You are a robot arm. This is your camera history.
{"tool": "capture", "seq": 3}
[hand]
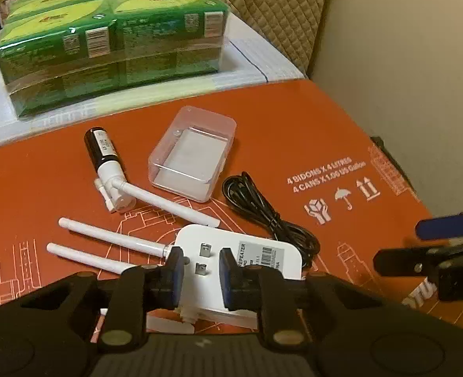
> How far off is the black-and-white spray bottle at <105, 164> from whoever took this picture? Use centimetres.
23.2
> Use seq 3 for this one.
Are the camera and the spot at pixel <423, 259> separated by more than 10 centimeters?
yes
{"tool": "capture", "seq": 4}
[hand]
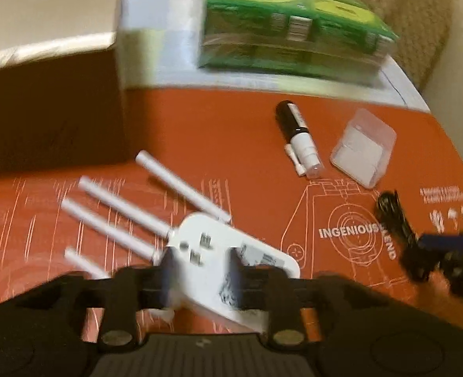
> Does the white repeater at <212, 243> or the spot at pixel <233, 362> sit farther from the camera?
white repeater at <212, 243>
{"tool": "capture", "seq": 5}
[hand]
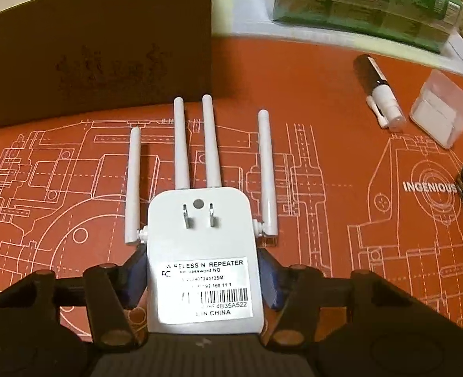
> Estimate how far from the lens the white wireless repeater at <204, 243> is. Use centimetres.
14.4
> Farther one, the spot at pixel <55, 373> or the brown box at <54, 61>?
brown box at <54, 61>
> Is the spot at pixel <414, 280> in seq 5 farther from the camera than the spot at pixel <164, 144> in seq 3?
no
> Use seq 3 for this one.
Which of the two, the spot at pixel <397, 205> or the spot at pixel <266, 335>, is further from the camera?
spot at pixel <397, 205>
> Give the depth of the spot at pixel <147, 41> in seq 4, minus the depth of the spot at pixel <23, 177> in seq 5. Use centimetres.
16.6
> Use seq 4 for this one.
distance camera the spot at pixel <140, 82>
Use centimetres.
31.5
